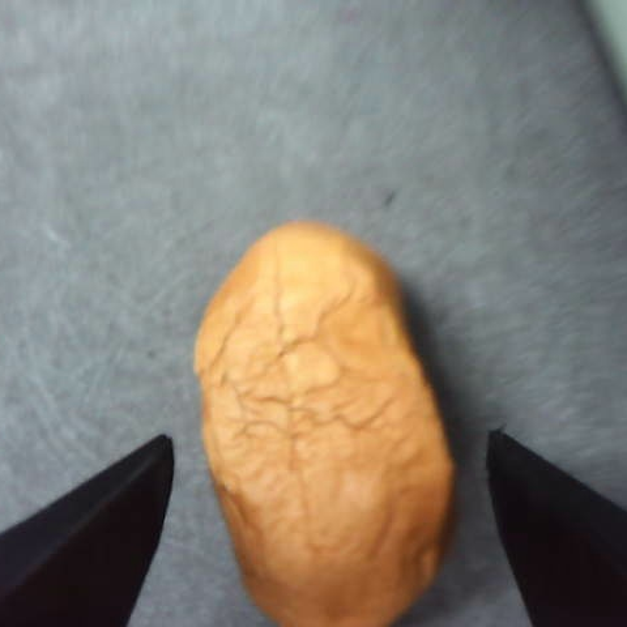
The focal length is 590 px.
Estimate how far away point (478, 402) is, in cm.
16.0
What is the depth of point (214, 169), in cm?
18.4
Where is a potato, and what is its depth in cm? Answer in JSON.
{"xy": [319, 433], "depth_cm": 11.7}
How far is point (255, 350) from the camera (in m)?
0.12
